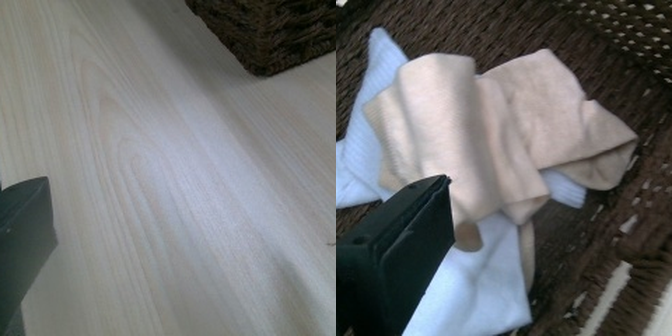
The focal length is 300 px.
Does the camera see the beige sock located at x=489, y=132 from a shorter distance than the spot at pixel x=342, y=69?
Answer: Yep.
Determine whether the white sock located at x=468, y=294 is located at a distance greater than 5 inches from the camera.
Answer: Yep.
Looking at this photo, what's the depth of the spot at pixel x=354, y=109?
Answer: Approx. 7.9 inches.
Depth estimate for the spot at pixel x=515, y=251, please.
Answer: Approx. 7.9 inches.
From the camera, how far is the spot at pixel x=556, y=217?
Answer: Approx. 8.6 inches.
